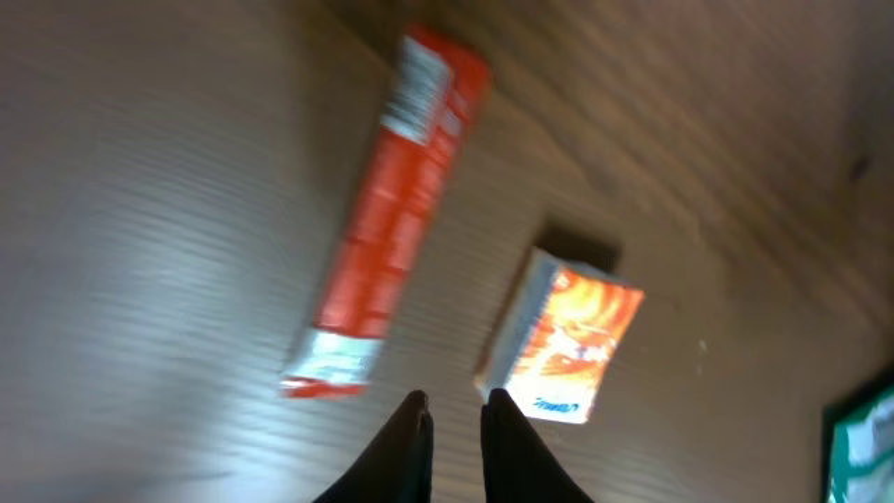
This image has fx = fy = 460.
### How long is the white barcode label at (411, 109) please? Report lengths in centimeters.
3

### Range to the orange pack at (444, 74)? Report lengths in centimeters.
17

